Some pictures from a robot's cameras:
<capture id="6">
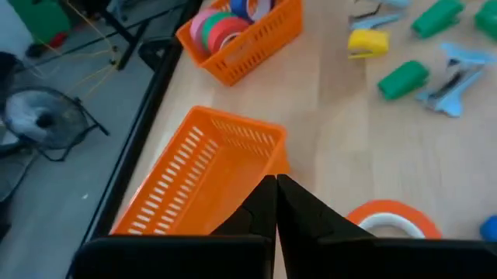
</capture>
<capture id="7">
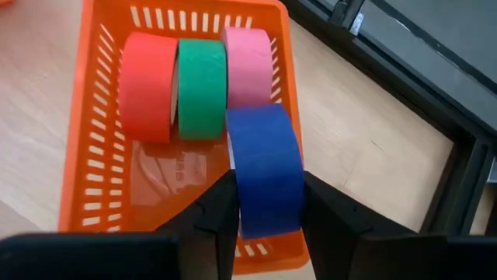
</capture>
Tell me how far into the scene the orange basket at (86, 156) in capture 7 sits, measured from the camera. 4.8 inches
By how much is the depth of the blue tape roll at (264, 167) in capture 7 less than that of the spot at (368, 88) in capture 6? 6.1 inches
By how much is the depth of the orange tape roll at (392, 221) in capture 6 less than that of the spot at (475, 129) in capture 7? 1.9 inches
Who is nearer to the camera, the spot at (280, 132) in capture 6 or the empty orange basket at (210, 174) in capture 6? The spot at (280, 132) in capture 6
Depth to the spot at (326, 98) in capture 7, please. 8.5 inches
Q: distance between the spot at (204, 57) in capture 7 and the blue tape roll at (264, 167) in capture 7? 2.9 inches
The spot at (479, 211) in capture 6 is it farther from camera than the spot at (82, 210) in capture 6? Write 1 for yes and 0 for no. 0
